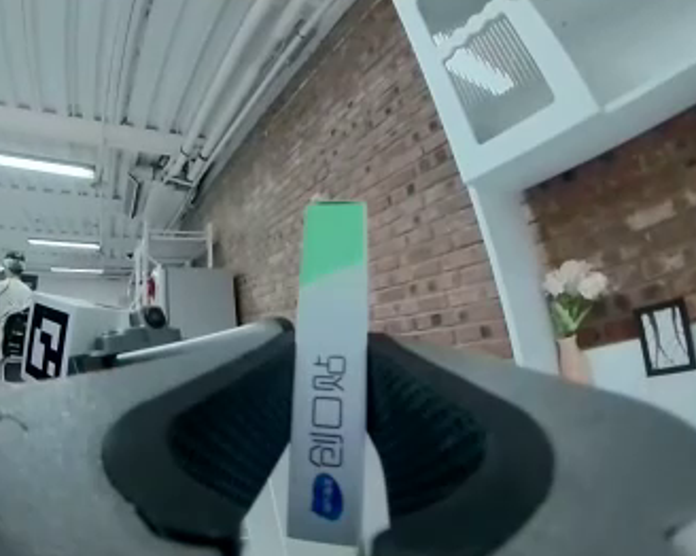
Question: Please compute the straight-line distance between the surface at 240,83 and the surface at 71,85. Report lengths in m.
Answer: 1.72 m

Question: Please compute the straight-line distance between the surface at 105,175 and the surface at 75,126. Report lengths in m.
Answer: 1.14 m

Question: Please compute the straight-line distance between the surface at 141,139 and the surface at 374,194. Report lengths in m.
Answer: 2.79 m

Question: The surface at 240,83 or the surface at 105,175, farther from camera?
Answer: the surface at 105,175

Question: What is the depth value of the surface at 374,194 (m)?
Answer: 1.36 m

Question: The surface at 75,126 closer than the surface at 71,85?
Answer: no

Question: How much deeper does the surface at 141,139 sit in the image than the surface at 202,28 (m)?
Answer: 1.02 m

